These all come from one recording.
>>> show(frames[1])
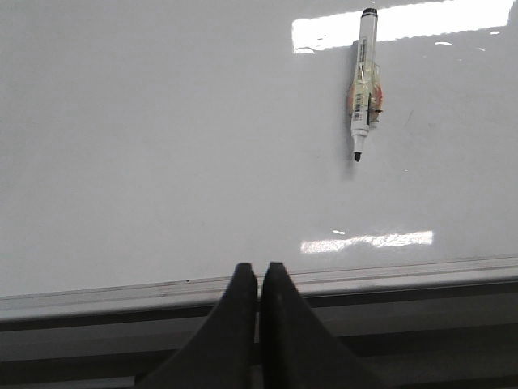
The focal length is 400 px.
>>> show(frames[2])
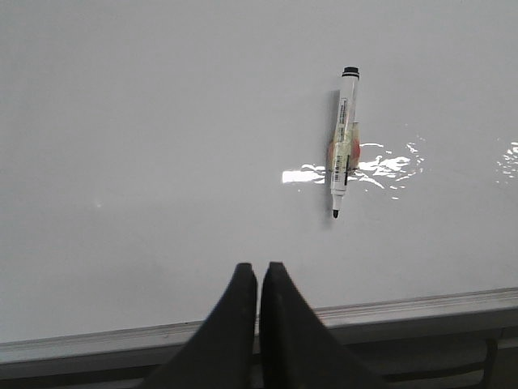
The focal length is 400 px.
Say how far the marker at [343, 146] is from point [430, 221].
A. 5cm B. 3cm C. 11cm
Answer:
C.
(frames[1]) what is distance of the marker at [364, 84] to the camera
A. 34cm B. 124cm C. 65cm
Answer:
A.
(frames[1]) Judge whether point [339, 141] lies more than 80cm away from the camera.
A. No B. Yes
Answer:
A.
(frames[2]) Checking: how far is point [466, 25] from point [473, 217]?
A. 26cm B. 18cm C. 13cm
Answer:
B.
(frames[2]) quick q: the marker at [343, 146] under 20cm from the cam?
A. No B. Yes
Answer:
A.
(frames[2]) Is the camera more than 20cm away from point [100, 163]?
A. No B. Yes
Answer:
B.
